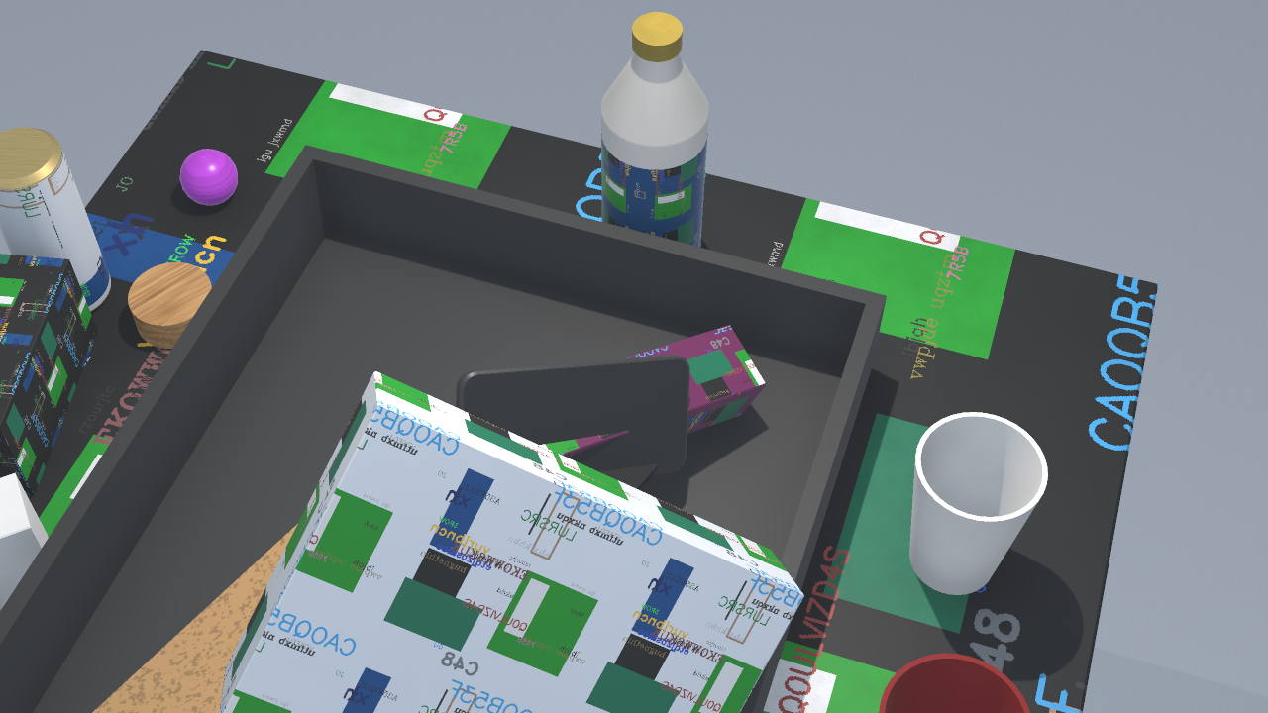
Q1. Measure the straight-line distance from the spot at pixel (1015, 98) to the cup at pixel (977, 483). Use centimetres. Tell me briefly.
A1. ~126.8 cm

Q2. Distance of the phone at pixel (590, 407) from the lens? Use centimetres. Tell me briefly.
A2. The phone at pixel (590, 407) sits about 94.7 cm away.

Q3. distance from camera to the spot at pixel (780, 355)? Use centimetres. Tell me briefly.
A3. 108.1 cm or so.

Q4. The spot at pixel (1015, 98) and the spot at pixel (947, 411): which of them is farther from the lens? Tell me briefly.
A4. The spot at pixel (1015, 98).

Q5. Tell me the distance from the camera to the ball at pixel (208, 176). Use centimetres. Tell me briefly.
A5. I'd estimate 113.3 cm.

Q6. The spot at pixel (402, 188) closer than the spot at pixel (87, 201)?
A6. yes

Q7. How far apart are the ball at pixel (208, 176) and the phone at pixel (590, 407) in real space, point to point? Use centimetres. Tell me briefly.
A7. Looks like 36.3 cm.

